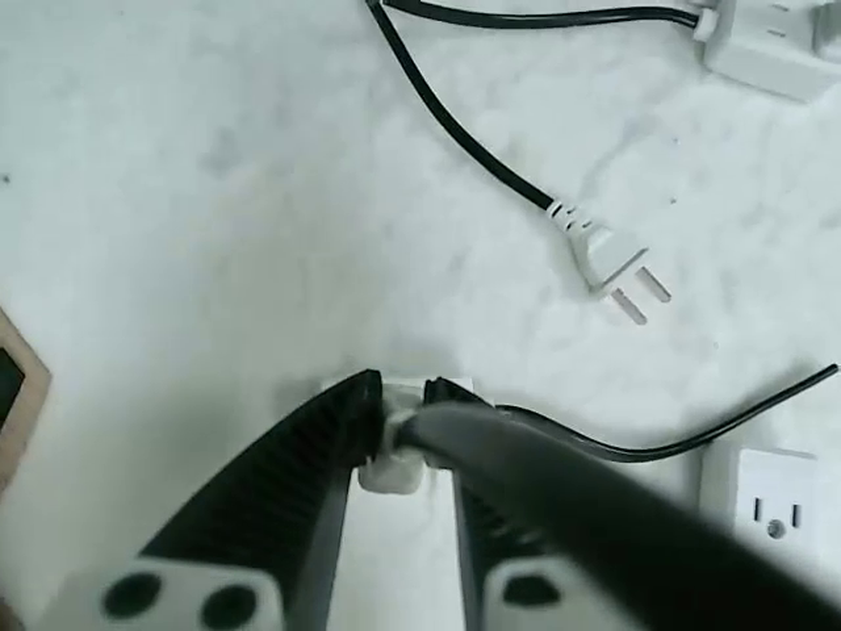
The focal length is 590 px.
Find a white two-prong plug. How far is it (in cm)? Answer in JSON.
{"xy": [611, 259], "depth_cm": 20.6}
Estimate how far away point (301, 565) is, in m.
0.08
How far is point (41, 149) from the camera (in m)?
0.21
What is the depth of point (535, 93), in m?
0.23
